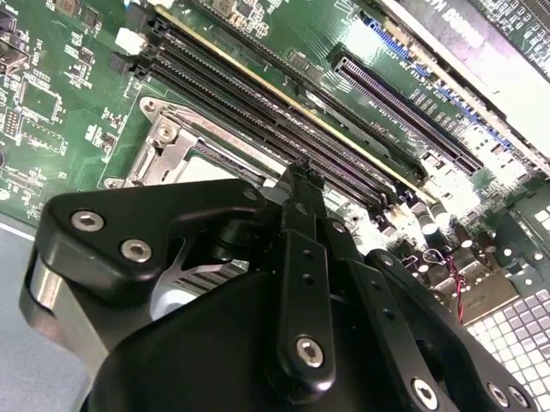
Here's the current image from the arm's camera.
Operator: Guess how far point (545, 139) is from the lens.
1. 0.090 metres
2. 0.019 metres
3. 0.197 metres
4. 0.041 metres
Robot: 1
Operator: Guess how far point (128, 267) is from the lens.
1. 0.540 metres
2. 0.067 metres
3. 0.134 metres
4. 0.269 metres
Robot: 2
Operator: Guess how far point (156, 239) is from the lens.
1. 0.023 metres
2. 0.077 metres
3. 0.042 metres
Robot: 2
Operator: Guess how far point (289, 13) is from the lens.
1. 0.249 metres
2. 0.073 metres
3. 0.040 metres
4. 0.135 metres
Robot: 4
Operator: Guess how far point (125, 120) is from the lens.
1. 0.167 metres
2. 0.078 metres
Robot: 1
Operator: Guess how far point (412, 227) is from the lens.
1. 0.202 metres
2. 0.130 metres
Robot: 1
